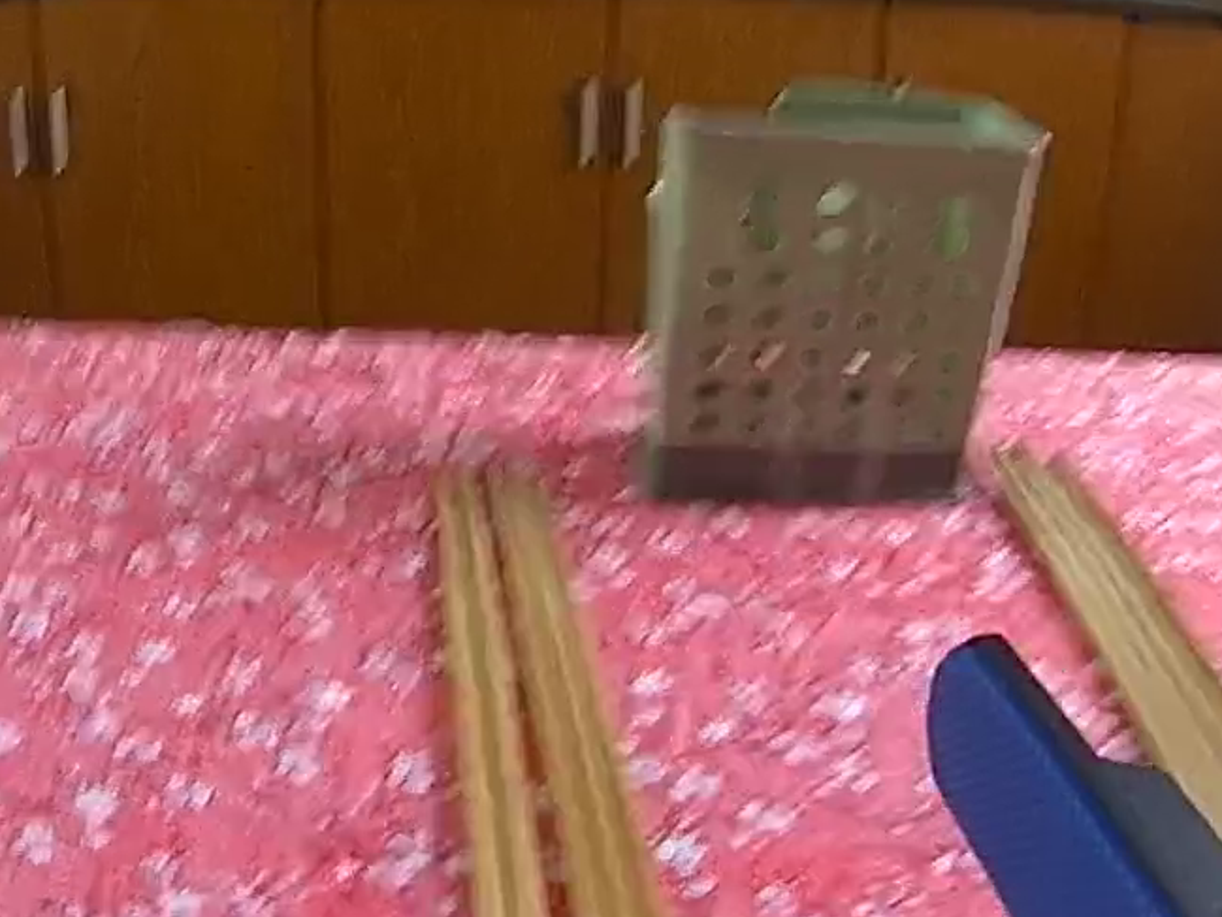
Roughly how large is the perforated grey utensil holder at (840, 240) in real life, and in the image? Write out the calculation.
Actual size ≈ 15.4 cm
Edge pixels: (843, 500), (849, 88)
Size in the image = √((849 − 843)² + (500 − 88)²) = 412 px
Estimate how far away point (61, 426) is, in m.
0.460
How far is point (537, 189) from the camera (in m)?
1.531
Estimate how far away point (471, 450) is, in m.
0.452
